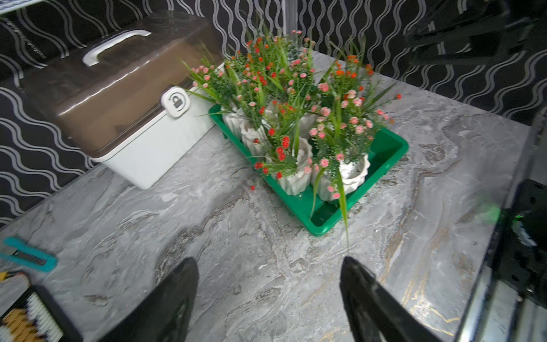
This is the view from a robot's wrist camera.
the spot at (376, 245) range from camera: 32.1 cm
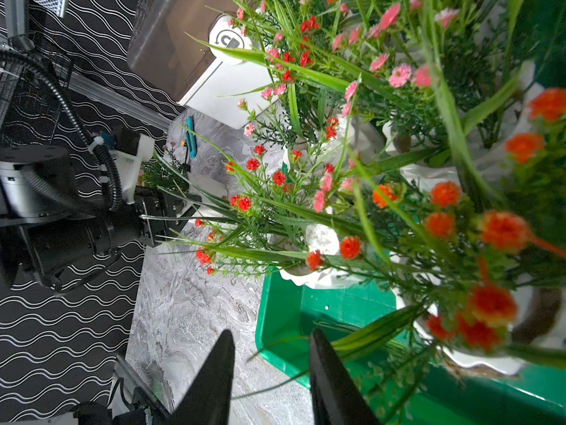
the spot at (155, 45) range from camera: 32.6 cm
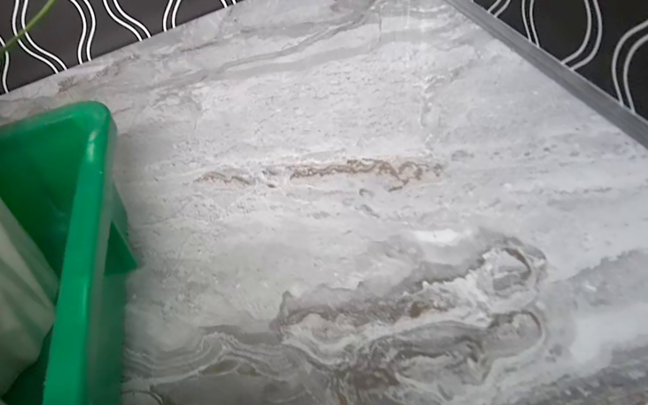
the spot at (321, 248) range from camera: 22.5 cm
